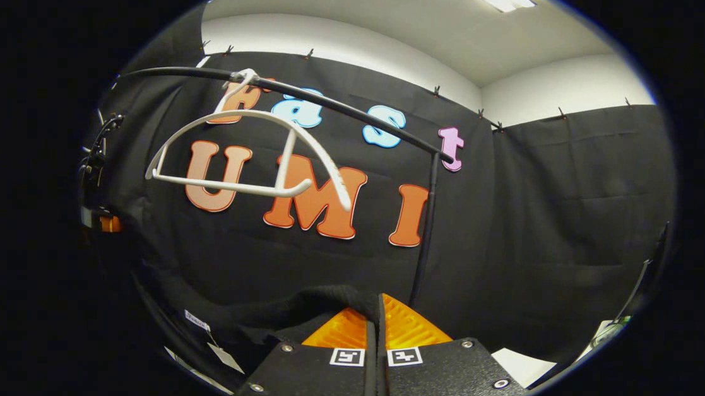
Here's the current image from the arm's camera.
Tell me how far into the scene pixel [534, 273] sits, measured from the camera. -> Approximately 70.2 centimetres.
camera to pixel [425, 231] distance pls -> Approximately 38.5 centimetres.
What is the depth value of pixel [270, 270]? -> Approximately 72.1 centimetres.
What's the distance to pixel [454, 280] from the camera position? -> Approximately 92.0 centimetres.
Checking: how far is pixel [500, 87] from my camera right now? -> Approximately 156.6 centimetres.
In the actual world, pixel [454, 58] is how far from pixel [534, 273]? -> Approximately 249.9 centimetres.
